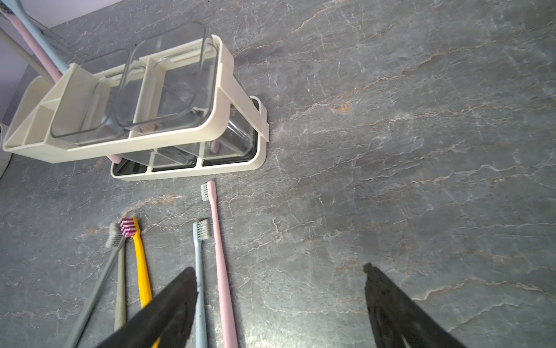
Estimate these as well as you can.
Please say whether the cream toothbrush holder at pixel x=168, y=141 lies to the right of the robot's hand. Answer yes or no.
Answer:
No
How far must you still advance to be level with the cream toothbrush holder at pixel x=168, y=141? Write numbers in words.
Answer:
Nine centimetres
